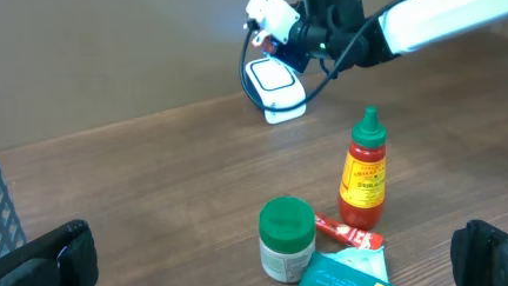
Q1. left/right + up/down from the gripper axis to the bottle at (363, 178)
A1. 10.4cm right, 21.6cm down.

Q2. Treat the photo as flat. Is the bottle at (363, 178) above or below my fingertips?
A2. Above.

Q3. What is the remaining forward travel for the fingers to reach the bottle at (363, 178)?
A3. Around 31.3cm.

